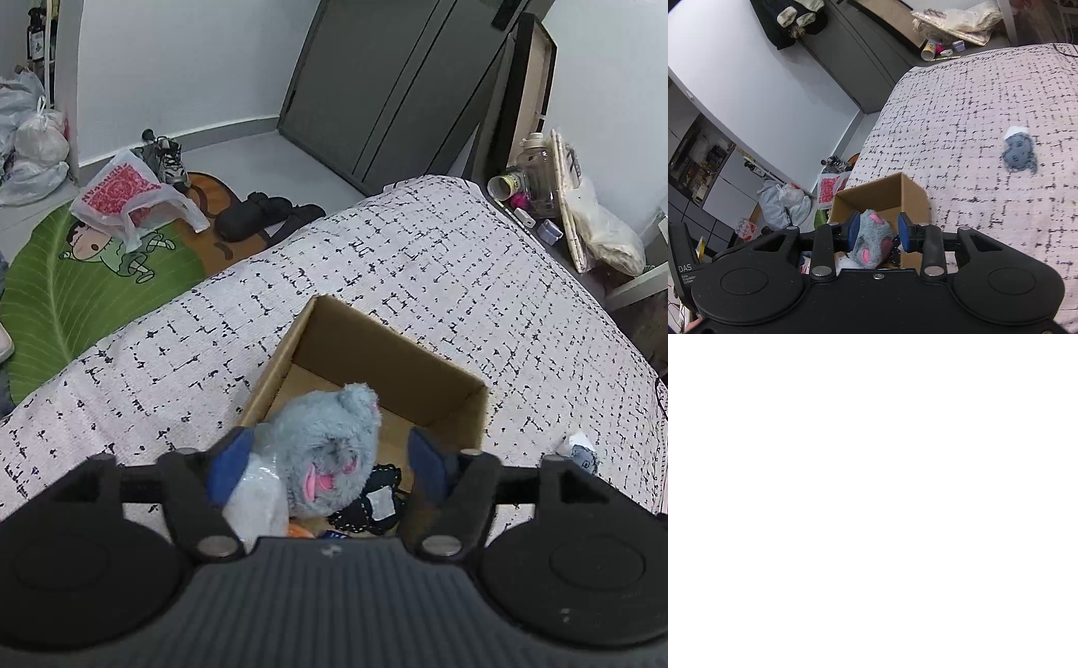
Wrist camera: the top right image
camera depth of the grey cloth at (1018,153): 23.2 cm.
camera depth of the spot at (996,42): 51.1 cm.
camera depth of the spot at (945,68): 53.5 cm.
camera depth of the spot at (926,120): 45.9 cm.
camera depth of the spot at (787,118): 122.2 cm.
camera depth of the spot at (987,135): 31.7 cm.
